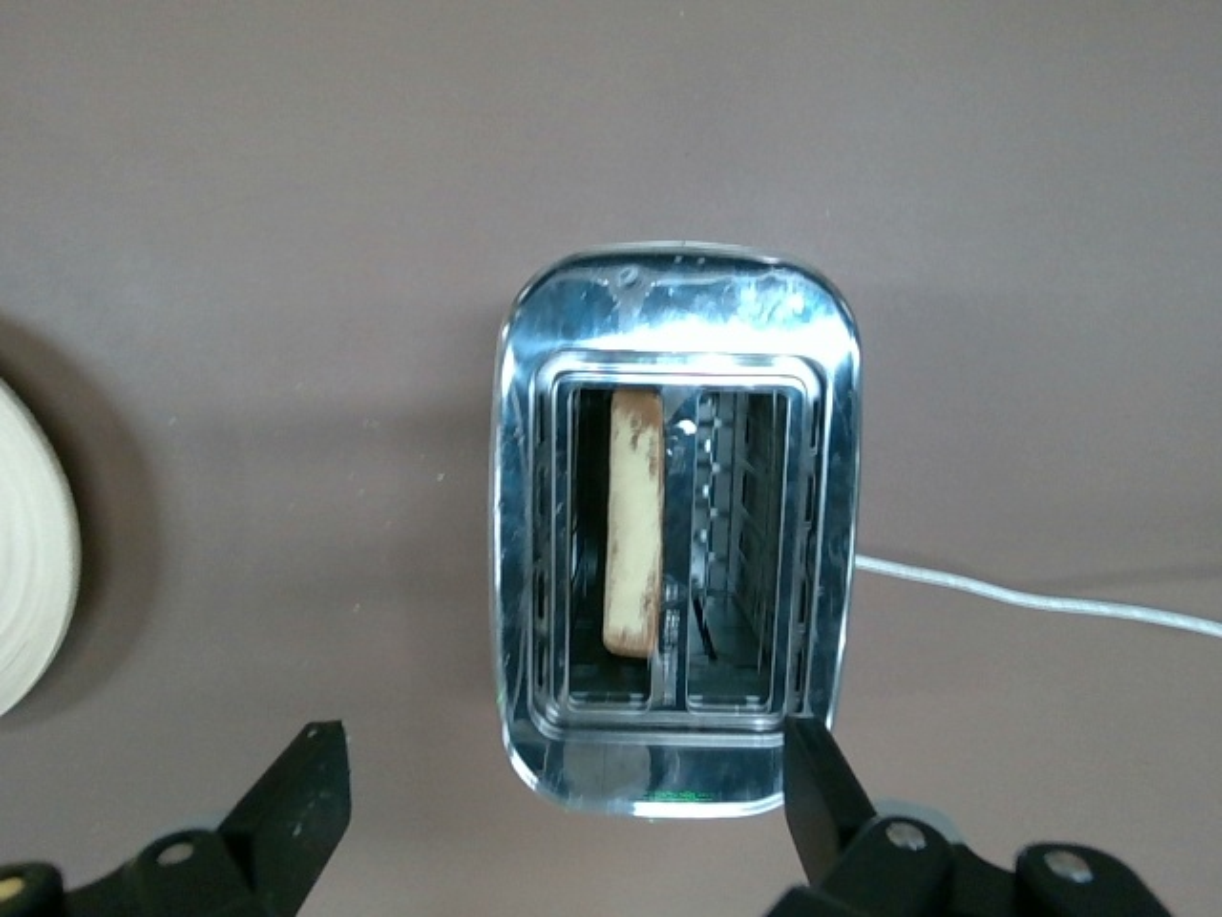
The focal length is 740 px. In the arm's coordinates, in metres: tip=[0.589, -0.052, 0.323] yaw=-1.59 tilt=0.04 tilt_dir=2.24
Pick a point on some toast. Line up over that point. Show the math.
Toast: at (632, 520)
Spot straight below the gripper: (597, 552)
Offset right in the image: about 0.015 m
Offset up in the image: about 0.015 m
Image right, in the arm's axes = (cos(yaw), sin(yaw)) = (cos(-1.59), sin(-1.59)) = (-0.019, -1.000)
Image up, in the arm's axes = (-sin(yaw), cos(yaw)) = (1.000, -0.019)
Move = offset right * image right + offset up * image up = 0.015 * (-0.019, -1.000) + 0.015 * (1.000, -0.019) = (0.015, -0.015) m
New position = tip + move = (0.589, -0.052) + (0.015, -0.015) = (0.604, -0.067) m
Length of the move = sqrt(0.015^2 + (-0.015)^2) = 0.021 m
Lined up before the move (within 0.02 m)? 0.021 >= 0.02, so no
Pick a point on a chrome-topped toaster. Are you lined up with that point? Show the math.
Chrome-topped toaster: at (667, 554)
Spot straight below the gripper: (597, 552)
Offset right in the image: about 0.029 m
Offset up in the image: about -0.001 m
Image right, in the arm's axes = (cos(yaw), sin(yaw)) = (cos(-1.59), sin(-1.59)) = (-0.019, -1.000)
Image up, in the arm's axes = (-sin(yaw), cos(yaw)) = (1.000, -0.019)
Move = offset right * image right + offset up * image up = 0.029 * (-0.019, -1.000) + (-0.001) * (1.000, -0.019) = (-0.002, -0.029) m
New position = tip + move = (0.589, -0.052) + (-0.002, -0.029) = (0.587, -0.081) m
Length of the move = sqrt((-0.002)^2 + (-0.029)^2) = 0.029 m
Lined up (within 0.02 m)? 0.029 >= 0.02, so no
